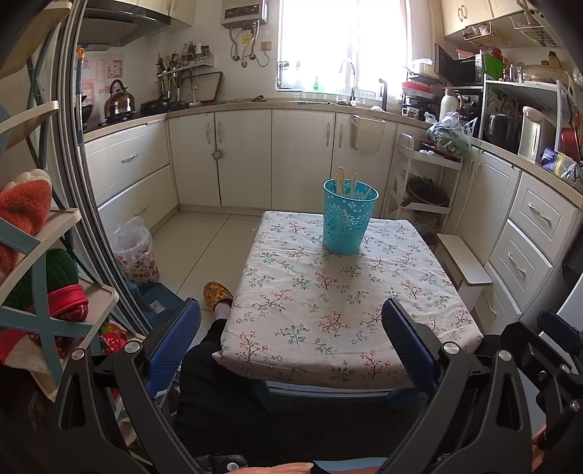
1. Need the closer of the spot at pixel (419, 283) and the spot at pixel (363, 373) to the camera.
spot at pixel (363, 373)
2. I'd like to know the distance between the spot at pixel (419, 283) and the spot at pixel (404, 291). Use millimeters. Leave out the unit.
56
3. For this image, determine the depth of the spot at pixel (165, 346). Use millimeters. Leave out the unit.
71
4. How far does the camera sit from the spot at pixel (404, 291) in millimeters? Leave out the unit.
435
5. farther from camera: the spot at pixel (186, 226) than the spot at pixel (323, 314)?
yes
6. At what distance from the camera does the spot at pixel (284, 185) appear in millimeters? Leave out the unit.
1384
